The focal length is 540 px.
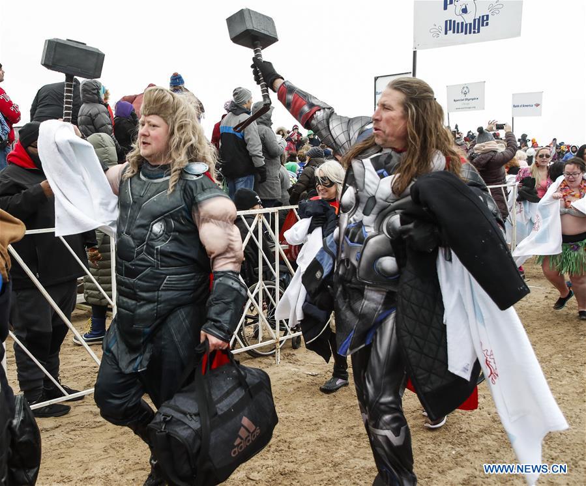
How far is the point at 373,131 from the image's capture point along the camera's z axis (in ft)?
8.91

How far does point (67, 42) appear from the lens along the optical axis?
2.55 metres

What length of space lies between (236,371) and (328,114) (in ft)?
4.73

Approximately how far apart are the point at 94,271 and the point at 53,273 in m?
1.62

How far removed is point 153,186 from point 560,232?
212 inches

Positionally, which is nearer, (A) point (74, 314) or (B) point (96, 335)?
(B) point (96, 335)

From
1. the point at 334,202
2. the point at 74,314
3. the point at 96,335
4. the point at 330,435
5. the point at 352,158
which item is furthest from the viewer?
the point at 74,314

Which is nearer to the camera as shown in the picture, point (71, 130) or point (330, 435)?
point (71, 130)

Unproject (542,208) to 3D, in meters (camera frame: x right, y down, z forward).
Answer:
(2.97, -0.42, 6.49)

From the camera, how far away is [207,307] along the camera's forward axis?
248 centimetres

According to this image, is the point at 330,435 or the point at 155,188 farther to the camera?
the point at 330,435

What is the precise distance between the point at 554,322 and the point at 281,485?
458 cm

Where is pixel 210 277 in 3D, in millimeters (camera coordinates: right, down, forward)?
(-408, 173, 2705)

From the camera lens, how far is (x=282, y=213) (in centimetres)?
684

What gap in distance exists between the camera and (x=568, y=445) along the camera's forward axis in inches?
140

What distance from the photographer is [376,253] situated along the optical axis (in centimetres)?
255

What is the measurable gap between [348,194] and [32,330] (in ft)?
8.52

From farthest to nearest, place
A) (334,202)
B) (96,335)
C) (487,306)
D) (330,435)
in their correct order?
(96,335), (334,202), (330,435), (487,306)

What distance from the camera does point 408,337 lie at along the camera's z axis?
2381 mm

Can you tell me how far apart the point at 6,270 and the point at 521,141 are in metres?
32.1

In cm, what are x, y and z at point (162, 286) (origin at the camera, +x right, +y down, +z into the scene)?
(-61, 20, 253)

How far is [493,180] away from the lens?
8.12 metres

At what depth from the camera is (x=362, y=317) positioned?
2.61m
